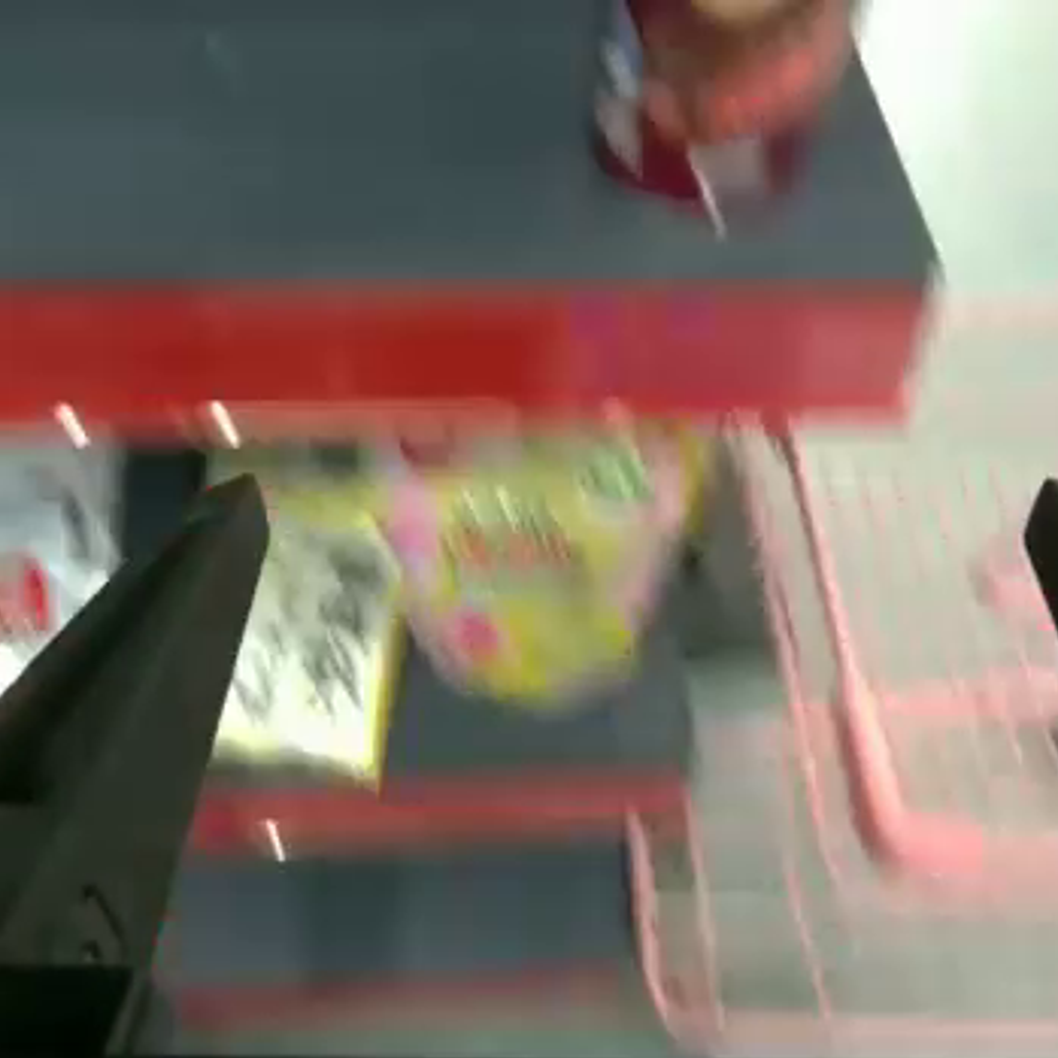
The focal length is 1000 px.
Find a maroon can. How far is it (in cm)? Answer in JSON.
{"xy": [723, 65], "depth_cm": 24.8}
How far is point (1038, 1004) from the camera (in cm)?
104.8
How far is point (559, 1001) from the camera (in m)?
0.96
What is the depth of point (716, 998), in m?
0.97
